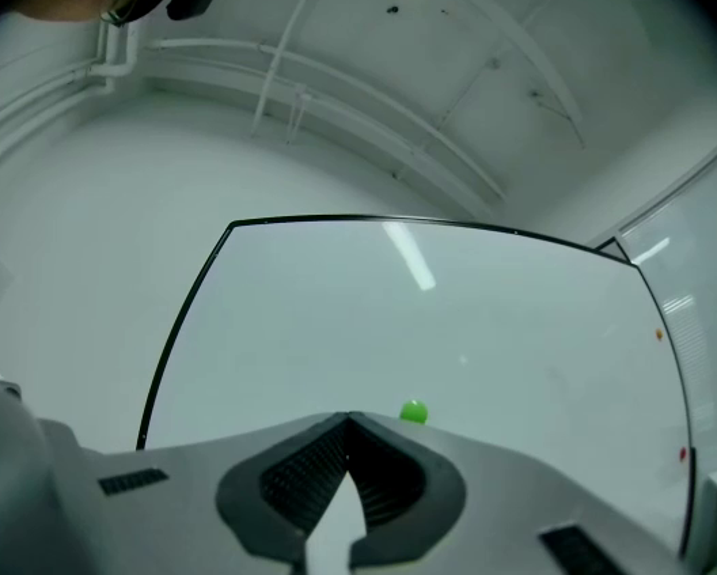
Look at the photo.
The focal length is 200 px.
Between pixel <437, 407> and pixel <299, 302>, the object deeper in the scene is pixel <299, 302>.
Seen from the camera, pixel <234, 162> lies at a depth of 40.9 inches.
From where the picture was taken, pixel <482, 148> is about 69.9 inches away.
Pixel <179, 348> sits 9.9 inches from the camera.
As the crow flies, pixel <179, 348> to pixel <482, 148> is 105.9 inches.
